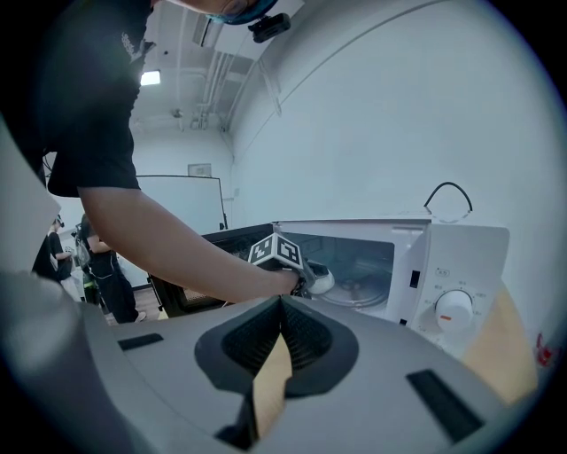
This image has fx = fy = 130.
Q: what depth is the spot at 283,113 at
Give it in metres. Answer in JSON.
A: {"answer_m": 1.028}
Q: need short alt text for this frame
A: Person reaching toward an open white microwave
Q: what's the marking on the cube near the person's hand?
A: black-and-white square fiducial tags
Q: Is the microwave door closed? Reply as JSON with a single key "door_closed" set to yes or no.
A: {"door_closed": "no"}
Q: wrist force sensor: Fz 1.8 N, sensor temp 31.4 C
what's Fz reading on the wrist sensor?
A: Fz is reading 1.8 N.
